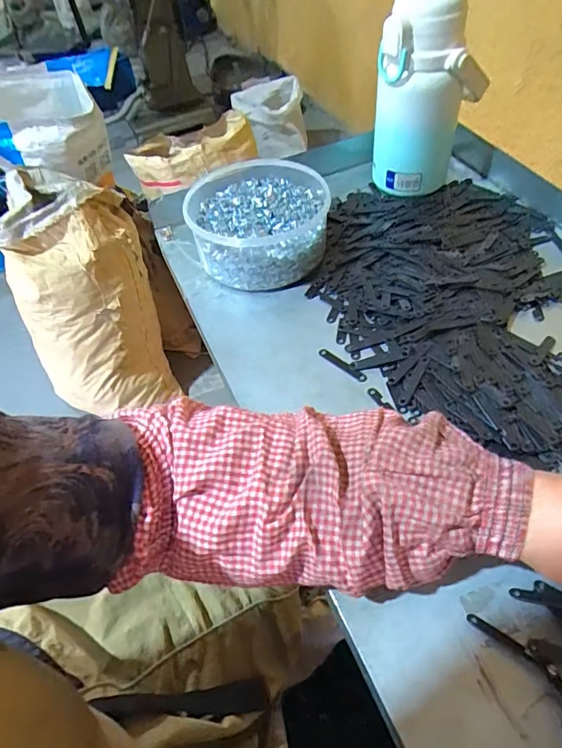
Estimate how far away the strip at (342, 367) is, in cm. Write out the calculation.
Endpoints: (319, 350), (366, 380)
Physical size ≈ 5.0 cm
Size in the image = sqrt((366 - 319)^2 + (380 - 350)^2) = 56 px
Focal length ≈ 490 px
Distance from the camera = focal length * physical size / size in the image = 490 * 5.0 / 56 = 43.8 cm
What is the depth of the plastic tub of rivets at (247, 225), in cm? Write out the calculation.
Endpoints: (183, 210), (329, 210)
Physical size ≈ 16.0 cm
Size in the image = 329 - 183 = 146 px
Distance from the camera = focal length * physical size / size in the image = 490 * 16.0 / 146 = 53.7 cm
